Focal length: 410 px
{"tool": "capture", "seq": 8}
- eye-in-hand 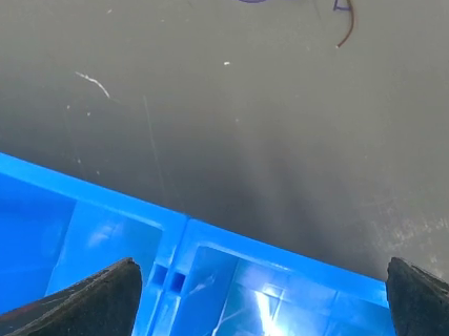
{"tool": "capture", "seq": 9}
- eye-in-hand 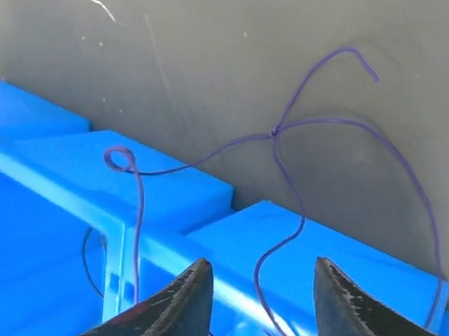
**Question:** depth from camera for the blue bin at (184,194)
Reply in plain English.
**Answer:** The image puts the blue bin at (184,194) at a depth of 259 mm.

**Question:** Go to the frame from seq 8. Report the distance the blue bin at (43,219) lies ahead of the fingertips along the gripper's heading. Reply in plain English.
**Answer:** Along where the gripper points, the separation between its tips and the blue bin at (43,219) is 121 mm.

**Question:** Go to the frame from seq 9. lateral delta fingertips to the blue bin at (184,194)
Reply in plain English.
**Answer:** The lateral move that lines the hand up with the blue bin at (184,194) is 52 mm to the left.

